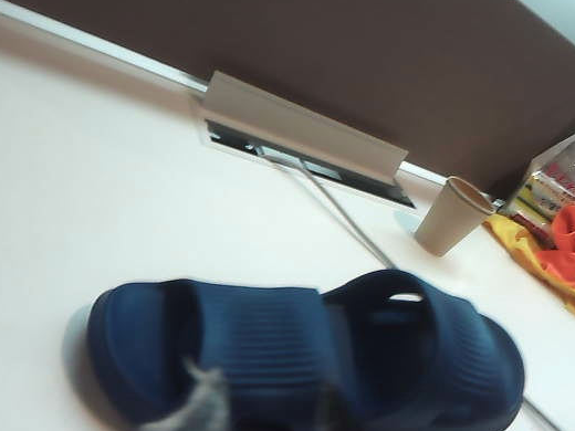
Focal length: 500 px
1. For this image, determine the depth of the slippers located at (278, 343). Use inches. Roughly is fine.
roughly 12 inches
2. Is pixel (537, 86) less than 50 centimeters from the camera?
no
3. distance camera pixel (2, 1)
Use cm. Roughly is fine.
roughly 60 centimeters
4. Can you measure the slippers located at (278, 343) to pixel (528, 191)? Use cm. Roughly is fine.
roughly 77 centimeters
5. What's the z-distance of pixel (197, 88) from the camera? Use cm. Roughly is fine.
roughly 72 centimeters
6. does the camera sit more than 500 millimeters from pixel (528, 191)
yes
